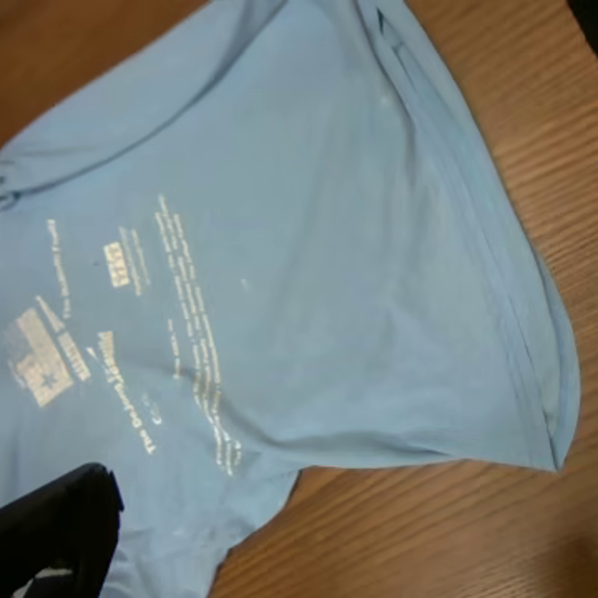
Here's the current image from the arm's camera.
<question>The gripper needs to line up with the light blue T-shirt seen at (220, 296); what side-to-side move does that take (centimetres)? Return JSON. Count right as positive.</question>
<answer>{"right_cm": -12.9}</answer>
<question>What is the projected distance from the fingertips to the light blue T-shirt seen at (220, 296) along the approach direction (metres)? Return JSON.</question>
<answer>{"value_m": 0.346}</answer>
